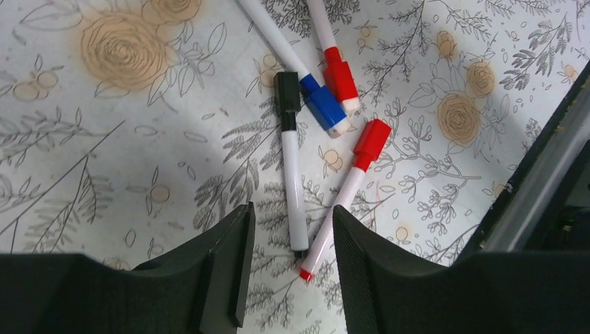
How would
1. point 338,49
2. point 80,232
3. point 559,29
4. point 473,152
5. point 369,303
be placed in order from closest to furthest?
1. point 369,303
2. point 80,232
3. point 338,49
4. point 473,152
5. point 559,29

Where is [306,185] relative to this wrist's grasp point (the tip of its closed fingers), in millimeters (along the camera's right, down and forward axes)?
(8, -10, 30)

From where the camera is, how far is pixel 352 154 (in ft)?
0.62

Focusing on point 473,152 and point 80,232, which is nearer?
point 80,232

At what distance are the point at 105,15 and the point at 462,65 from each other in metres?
0.24

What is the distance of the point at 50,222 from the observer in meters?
0.14

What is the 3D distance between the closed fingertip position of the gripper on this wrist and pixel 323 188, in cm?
3.9

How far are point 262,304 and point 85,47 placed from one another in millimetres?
163

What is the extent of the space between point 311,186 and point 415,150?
0.263 ft

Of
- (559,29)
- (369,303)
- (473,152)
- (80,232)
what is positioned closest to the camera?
(369,303)

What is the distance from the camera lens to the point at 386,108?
20.1 centimetres

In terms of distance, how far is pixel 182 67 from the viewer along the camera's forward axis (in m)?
0.16

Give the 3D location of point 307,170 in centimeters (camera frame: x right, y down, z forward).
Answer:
(0.6, 0.0, 18.0)

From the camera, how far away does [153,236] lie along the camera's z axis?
0.15m

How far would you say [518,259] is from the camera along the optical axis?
3.4 cm

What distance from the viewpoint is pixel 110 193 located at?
14.8cm

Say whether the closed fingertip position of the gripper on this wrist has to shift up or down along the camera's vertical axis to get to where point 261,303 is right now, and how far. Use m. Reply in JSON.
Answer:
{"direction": "down", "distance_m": 0.055}

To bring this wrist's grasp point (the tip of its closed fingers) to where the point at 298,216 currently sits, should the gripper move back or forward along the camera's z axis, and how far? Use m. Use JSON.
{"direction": "forward", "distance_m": 0.019}

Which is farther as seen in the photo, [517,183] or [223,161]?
[517,183]

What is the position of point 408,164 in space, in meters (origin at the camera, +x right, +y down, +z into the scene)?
(0.076, -0.004, 0.202)

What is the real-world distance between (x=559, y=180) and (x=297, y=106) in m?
0.23

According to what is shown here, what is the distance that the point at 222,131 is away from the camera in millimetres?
167

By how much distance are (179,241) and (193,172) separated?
3.7 centimetres

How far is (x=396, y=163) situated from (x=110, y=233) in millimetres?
170

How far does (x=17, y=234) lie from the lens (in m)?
0.14

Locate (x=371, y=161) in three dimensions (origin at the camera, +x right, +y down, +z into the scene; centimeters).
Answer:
(4.9, -0.5, 19.4)

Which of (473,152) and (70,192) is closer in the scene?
(70,192)
